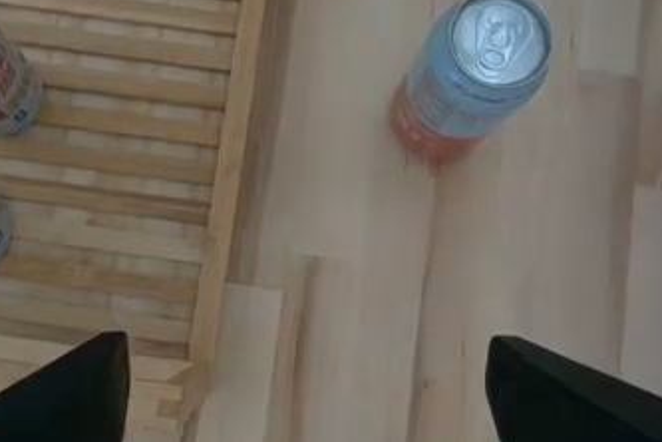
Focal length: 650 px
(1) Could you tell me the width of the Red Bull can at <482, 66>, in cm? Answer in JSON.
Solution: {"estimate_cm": 6.1}
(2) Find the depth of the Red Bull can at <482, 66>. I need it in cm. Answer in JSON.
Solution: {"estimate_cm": 32.5}
